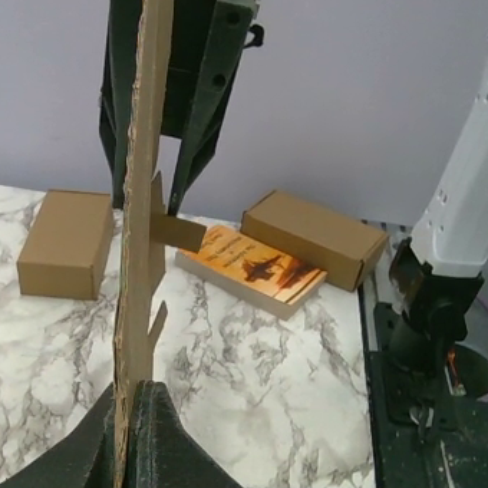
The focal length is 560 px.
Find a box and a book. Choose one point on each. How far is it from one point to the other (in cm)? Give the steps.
Box: at (326, 238), depth ≈ 75.3 cm
Book: at (266, 277), depth ≈ 73.1 cm
Difference in the image plane ≈ 10.1 cm
Depth difference = 75.3 - 73.1 = 2.2 cm
Total distance = √(difference in the image plane² + depth difference²) = √(10.1² + 2.2²) = 10.3 cm
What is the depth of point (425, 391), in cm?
61.1
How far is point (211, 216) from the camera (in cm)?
92.3
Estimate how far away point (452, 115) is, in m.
0.76
